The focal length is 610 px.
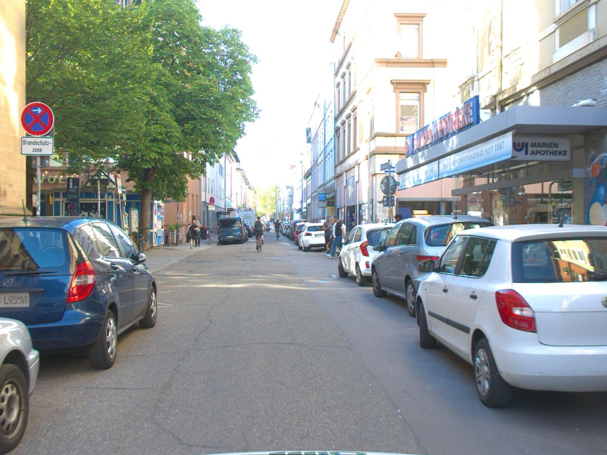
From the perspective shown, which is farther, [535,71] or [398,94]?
[398,94]

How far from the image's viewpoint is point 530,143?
11.5m

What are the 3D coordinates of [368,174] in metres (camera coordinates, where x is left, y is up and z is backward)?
(-3.50, 2.68, -32.99)

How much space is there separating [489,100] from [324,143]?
46.1 m

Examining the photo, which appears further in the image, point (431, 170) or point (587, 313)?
point (431, 170)

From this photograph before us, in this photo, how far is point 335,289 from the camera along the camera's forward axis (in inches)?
562

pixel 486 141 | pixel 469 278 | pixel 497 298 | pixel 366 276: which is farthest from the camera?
pixel 366 276

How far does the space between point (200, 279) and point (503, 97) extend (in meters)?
8.96

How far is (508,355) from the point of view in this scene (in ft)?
16.2

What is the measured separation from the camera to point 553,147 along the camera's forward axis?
37.8 feet

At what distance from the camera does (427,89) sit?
3280cm

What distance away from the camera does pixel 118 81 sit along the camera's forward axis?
18011 millimetres

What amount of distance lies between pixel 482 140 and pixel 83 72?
33.3 feet

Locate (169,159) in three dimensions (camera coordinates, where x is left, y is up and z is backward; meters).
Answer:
(5.67, 2.73, -25.69)

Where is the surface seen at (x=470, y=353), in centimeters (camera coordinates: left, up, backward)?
(-158, -114, -583)

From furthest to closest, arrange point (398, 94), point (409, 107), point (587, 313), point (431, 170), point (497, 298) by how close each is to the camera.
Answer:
point (409, 107) > point (398, 94) > point (431, 170) > point (497, 298) > point (587, 313)

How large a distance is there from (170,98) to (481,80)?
1513 cm

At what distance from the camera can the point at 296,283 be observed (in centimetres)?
1556

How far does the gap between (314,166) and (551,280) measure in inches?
2893

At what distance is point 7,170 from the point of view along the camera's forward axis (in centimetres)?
1415

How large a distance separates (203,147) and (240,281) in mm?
15648

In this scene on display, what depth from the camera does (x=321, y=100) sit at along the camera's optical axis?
213 feet

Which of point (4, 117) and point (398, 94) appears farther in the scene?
point (398, 94)
